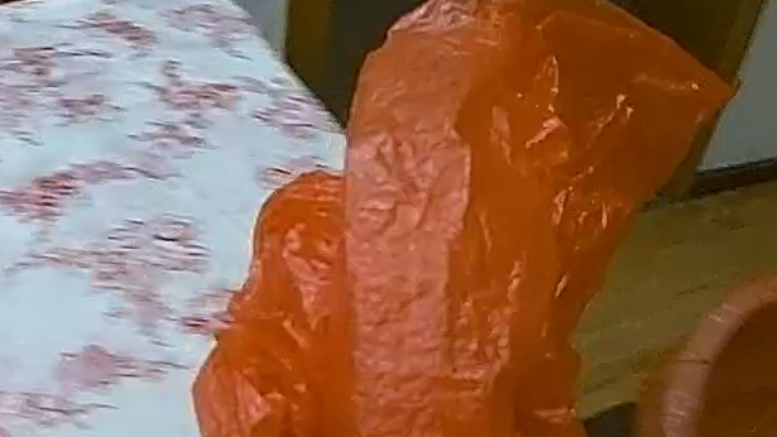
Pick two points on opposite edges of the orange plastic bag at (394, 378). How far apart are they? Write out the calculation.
True size ≈ 5.0 cm
Endpoints: (219, 331), (584, 429)
Size in the image = √((584 - 219)² + (429 - 331)²) = 378 px
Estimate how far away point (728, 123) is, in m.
1.628
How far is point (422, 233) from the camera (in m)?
0.092
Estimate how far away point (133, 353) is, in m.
0.247
